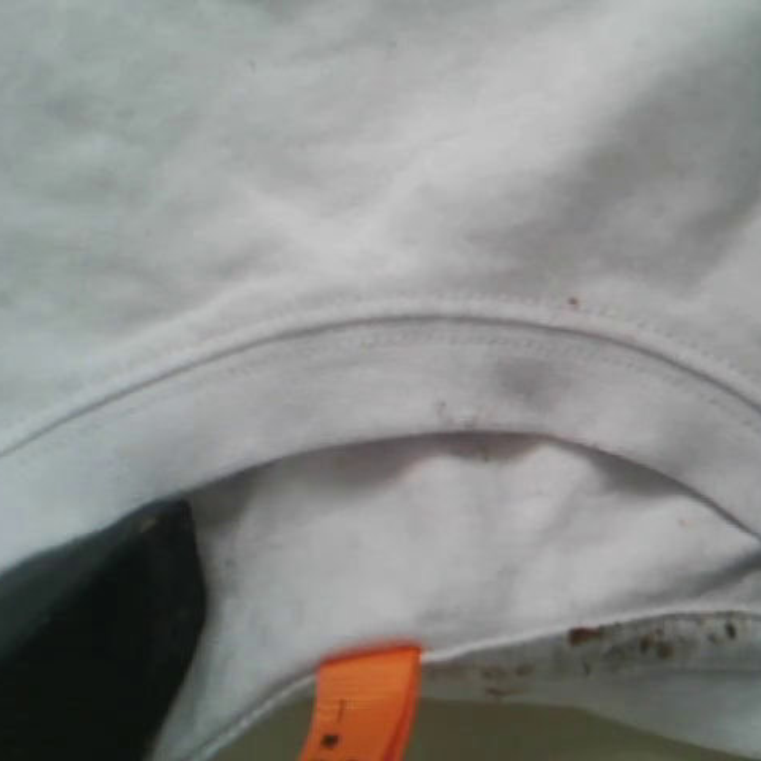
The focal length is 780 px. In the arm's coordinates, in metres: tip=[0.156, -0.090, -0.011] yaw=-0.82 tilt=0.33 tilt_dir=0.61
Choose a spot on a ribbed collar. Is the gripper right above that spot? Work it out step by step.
Ribbed collar: at (468, 373)
Going straight down, the gripper lands at: (505, 553)
Error right in the picture ≈ -0.006 m
Error up in the picture ≈ 0.027 m
Picture right, in the arm's axes = (cos(yaw), sin(yaw)) = (cos(-0.82), sin(-0.82)) = (0.682, -0.731)
Picture up, in the arm's axes = (-sin(yaw), cos(yaw)) = (0.731, 0.682)
Move = error right · picture right + error up · picture up = -0.006 · (0.682, -0.731) + 0.027 · (0.731, 0.682) = (0.016, 0.023) m
Goal = tip + move = (0.156, -0.090) + (0.016, 0.023) = (0.172, -0.067) m
Distance to move = √(0.016² + 0.023²) = 0.028 m
Lined up (within 0.02 m)? 0.028 ≥ 0.02, so no
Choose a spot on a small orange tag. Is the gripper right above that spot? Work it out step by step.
Small orange tag: at (368, 701)
Going straight down, the gripper lands at: (505, 553)
Error right in the picture ≈ -0.019 m
Error up in the picture ≈ -0.015 m
Picture right, in the arm's axes = (cos(yaw), sin(yaw)) = (cos(-0.82), sin(-0.82)) = (0.682, -0.731)
Picture up, in the arm's axes = (-sin(yaw), cos(yaw)) = (0.731, 0.682)
Move = error right · picture right + error up · picture up = -0.019 · (0.682, -0.731) + (-0.015) · (0.731, 0.682) = (-0.024, 0.004) m
Goal = tip + move = (0.156, -0.090) + (-0.024, 0.004) = (0.132, -0.086) m
Distance to move = √((-0.024)² + 0.004²) = 0.024 m
Lined up (within 0.02 m)? 0.024 ≥ 0.02, so no
